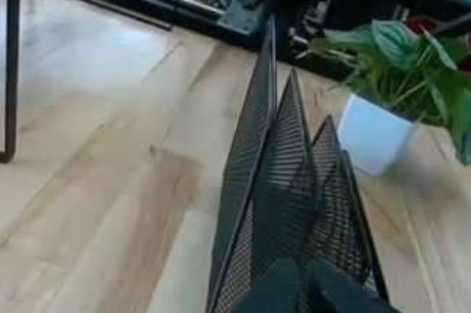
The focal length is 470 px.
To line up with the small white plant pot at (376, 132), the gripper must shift right.
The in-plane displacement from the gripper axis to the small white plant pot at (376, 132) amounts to 11 centimetres right and 5 centimetres down.
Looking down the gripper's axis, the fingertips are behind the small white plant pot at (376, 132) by 38 centimetres.
